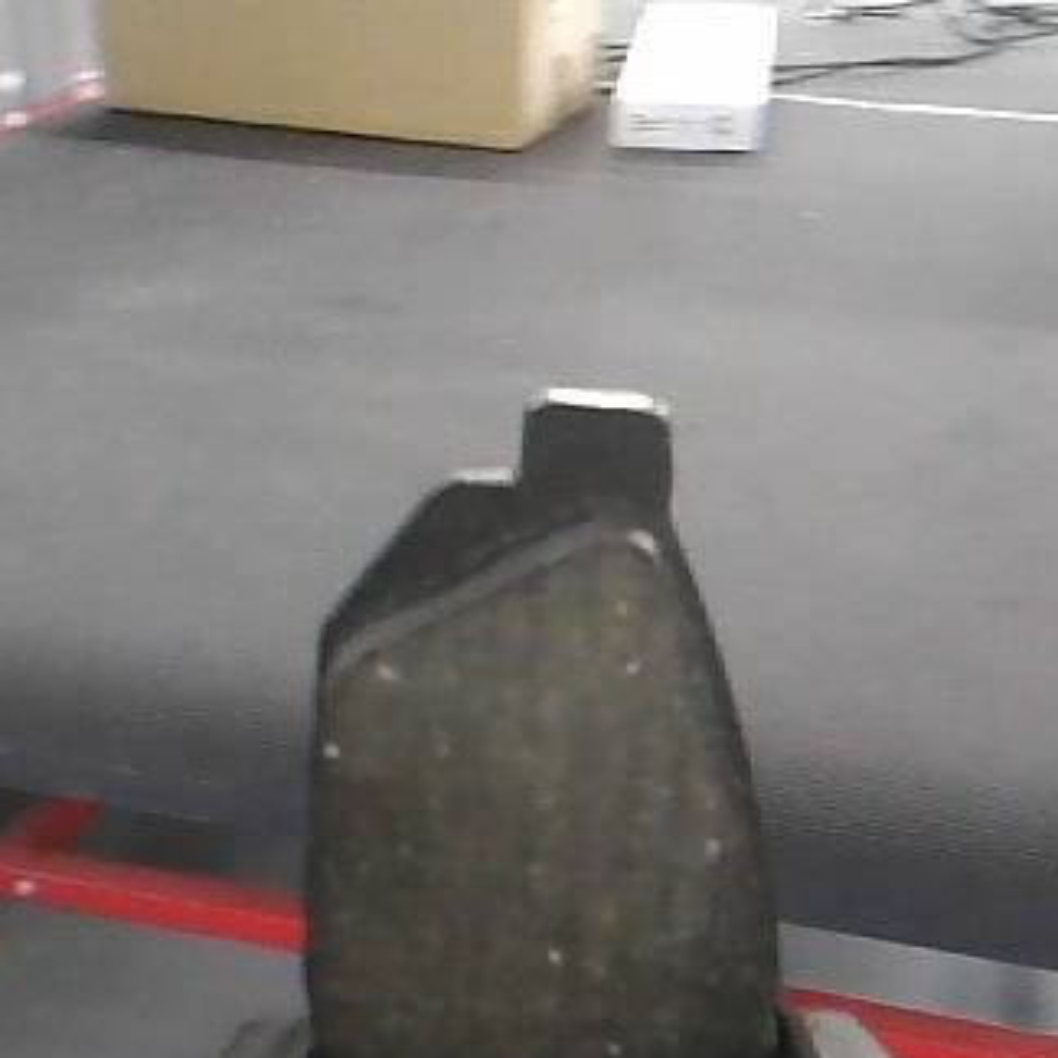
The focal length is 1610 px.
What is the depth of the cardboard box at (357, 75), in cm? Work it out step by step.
Physical size ≈ 48.2 cm
Edges: (109, 75), (592, 75)
Apparent size = 592 - 109 = 483 px
Distance from the camera = focal length · physical size / apparent size = 1610 · 48.2 / 483 = 160.7 cm
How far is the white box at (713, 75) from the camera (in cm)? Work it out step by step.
Physical size ≈ 14.6 cm
Edges: (622, 75), (769, 75)
Apparent size = 769 - 622 = 147 px
Distance from the camera = focal length · physical size / apparent size = 1610 · 14.6 / 147 = 159.9 cm
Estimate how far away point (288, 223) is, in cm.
130.8
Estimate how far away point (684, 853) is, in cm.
11.4
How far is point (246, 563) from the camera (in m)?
0.793
